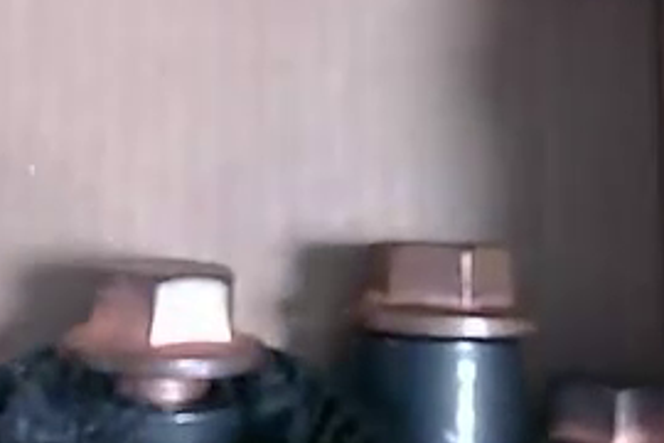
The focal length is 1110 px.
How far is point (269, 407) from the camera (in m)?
0.111
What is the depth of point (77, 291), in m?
0.130
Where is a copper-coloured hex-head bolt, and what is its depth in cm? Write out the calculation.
Position in the image: (429, 289)
Edges: (368, 287), (515, 293)
Size in the image = √((515 − 368)² + (293 − 287)²) = 147 px
Physical size ≈ 1.6 cm
Depth = focal length × physical size / size in the image = 1110 × 1.6 / 147 = 12.1 cm
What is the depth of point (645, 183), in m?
0.129
